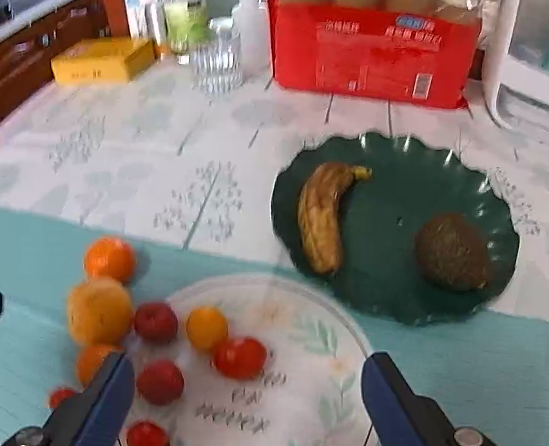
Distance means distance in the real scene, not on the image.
* **est. distance the spot at column 510, row 409 to the spot at column 234, row 160:** 14.6 in
* **measured depth of the spot at column 279, row 115:** 20.1 in
* **further back: the spot at column 115, row 130 or the spot at column 163, row 196:** The spot at column 115, row 130
* **deeper of the spot at column 491, row 72 and the spot at column 510, row 409:** The spot at column 491, row 72
